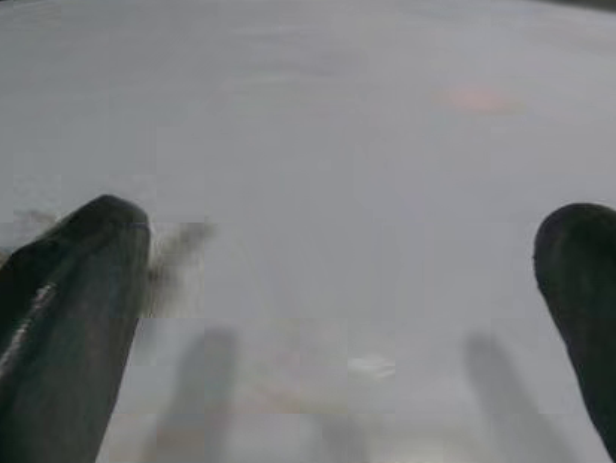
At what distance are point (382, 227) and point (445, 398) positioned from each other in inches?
3.28

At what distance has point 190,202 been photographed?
0.785ft

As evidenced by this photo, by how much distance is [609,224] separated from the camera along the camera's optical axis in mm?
89

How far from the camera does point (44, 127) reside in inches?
11.20

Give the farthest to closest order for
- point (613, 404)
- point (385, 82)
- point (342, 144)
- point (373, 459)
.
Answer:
point (385, 82)
point (342, 144)
point (373, 459)
point (613, 404)

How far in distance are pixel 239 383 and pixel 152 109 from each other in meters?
0.193

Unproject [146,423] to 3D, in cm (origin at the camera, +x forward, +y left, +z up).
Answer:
(15.4, 4.1, -4.8)

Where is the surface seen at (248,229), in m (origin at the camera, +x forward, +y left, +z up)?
(0.227, 0.023, 0.001)

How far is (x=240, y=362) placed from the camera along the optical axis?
173mm

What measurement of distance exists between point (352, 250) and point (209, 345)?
0.229 ft

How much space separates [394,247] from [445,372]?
2.41 inches

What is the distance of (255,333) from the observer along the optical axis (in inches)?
7.20

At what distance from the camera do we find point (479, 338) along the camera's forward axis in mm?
191

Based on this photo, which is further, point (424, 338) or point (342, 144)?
point (342, 144)

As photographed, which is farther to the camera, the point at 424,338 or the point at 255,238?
the point at 255,238

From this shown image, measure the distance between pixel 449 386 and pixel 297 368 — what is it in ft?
0.143

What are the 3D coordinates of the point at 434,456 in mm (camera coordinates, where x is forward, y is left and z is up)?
(155, -32, -56)

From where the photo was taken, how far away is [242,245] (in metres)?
0.218

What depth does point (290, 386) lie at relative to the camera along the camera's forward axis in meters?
0.168

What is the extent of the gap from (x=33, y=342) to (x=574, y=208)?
3.24 inches

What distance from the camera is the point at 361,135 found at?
1.031ft

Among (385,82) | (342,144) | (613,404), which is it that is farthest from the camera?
(385,82)

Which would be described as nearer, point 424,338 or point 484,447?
point 484,447
